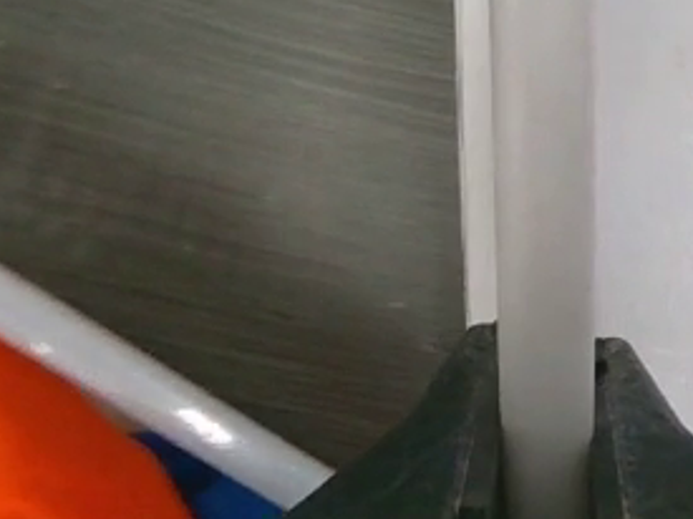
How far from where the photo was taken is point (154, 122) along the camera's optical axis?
1.192ft

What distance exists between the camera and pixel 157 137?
0.364 meters

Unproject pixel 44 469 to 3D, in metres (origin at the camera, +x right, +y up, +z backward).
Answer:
(-0.066, -0.047, -0.266)

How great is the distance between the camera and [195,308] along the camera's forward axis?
375 millimetres

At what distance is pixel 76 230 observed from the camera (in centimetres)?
37.2

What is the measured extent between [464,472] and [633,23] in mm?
137

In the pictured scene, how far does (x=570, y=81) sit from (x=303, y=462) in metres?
0.189

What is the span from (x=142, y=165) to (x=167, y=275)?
0.037m

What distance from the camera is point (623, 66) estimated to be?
20.8 cm

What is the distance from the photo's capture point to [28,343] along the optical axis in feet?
0.883

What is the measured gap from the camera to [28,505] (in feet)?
0.865

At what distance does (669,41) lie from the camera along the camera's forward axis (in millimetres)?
206

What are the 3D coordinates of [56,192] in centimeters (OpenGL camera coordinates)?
(-8.9, 2.2, -37.0)

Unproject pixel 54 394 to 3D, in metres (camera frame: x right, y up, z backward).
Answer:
(-0.067, -0.032, -0.278)

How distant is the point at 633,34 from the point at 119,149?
0.667ft

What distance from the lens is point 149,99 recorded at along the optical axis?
362mm
